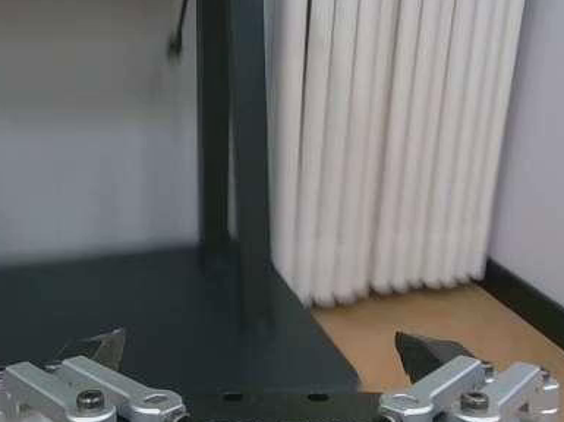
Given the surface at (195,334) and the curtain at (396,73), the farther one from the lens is the curtain at (396,73).
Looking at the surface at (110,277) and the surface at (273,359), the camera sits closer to the surface at (273,359).
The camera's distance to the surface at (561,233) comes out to 0.881 m.
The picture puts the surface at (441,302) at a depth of 0.996 m.
